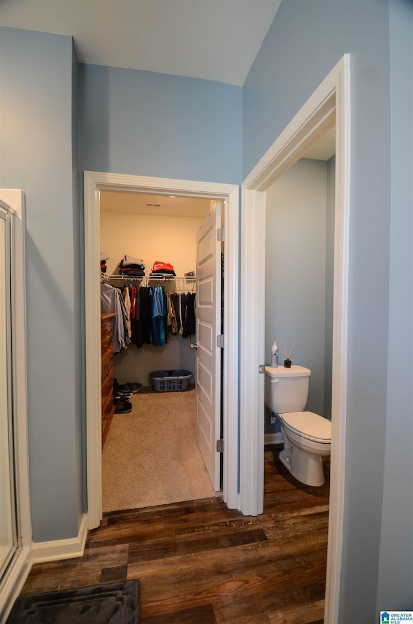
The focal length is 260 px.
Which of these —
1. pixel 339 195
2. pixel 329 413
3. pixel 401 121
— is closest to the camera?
pixel 401 121

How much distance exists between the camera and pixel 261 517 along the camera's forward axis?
1.67 m

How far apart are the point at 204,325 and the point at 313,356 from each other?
44.8 inches

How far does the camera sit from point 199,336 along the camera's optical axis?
241 centimetres

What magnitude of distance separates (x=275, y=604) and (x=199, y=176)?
224cm

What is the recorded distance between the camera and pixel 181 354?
14.3 feet

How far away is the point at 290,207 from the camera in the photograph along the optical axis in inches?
95.9

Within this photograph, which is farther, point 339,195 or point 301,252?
point 301,252

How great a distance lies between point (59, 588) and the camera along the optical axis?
1.23 meters

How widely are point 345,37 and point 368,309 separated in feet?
2.77

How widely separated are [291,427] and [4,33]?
2830 millimetres

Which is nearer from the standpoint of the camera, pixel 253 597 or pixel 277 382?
pixel 253 597

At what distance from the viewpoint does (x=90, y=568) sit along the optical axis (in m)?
1.33

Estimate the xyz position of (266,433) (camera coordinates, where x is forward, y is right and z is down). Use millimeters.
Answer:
(2506, 568, 1157)

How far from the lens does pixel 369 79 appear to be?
2.38ft

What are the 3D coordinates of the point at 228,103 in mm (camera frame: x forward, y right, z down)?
(1691, 143, -1336)

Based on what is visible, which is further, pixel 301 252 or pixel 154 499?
pixel 301 252

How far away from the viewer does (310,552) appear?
1424mm

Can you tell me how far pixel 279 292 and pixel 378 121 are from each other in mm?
1784

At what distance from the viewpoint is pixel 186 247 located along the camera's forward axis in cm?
431

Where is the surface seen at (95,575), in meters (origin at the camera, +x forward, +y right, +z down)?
(1.29, -0.55, 1.29)

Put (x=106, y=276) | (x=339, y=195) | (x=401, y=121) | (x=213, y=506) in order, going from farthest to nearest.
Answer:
(x=106, y=276) → (x=213, y=506) → (x=339, y=195) → (x=401, y=121)

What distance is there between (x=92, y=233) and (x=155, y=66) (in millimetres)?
1050
